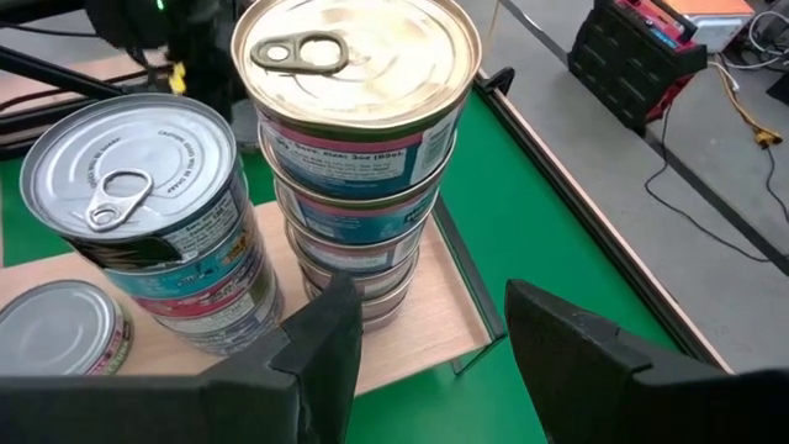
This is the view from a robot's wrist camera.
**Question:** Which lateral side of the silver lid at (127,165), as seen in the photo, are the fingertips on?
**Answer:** right

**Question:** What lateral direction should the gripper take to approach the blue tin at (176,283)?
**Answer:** left

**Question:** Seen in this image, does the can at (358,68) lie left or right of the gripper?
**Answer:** left

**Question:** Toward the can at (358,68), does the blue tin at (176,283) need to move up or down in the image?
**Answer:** up

